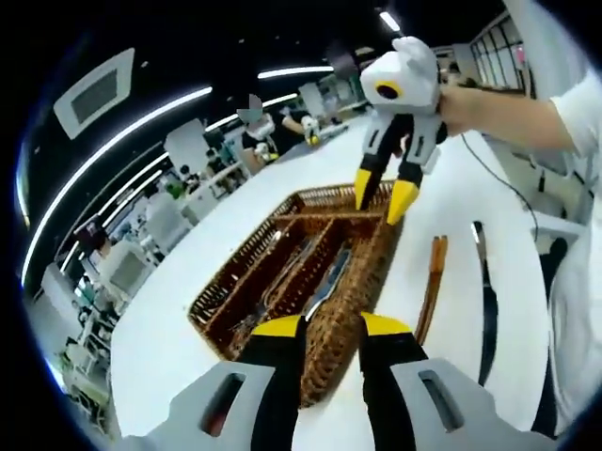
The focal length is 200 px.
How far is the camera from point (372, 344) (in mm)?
76

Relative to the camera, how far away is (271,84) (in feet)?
10.17

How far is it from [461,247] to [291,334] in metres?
0.23

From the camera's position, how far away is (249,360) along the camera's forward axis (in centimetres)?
6.2

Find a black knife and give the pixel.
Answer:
[487,305]

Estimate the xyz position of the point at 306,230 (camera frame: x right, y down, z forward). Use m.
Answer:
(-0.028, -0.003, 0.354)

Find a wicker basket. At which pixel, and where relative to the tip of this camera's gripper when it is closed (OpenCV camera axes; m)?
(226, 282), offset (-0.167, 0.038, 0.191)

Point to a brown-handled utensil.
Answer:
(433, 287)

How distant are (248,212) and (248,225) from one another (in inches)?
3.99

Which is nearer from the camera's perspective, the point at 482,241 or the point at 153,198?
the point at 482,241

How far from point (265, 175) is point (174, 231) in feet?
4.36

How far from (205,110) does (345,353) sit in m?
4.42

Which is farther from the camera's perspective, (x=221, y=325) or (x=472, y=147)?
(x=472, y=147)

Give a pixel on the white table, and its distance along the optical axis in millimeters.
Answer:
(168, 328), 310 millimeters

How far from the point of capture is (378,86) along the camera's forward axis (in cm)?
14.9

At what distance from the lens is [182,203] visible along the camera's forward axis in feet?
6.54

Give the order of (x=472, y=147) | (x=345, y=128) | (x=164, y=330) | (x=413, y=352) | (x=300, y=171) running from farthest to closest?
(x=345, y=128) > (x=300, y=171) > (x=472, y=147) > (x=164, y=330) > (x=413, y=352)

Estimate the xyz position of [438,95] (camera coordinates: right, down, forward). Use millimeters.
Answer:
(122, -143, 144)

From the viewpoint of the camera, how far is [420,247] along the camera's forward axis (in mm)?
245

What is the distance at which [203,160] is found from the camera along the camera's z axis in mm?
3226

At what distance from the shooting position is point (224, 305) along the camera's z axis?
0.773 feet
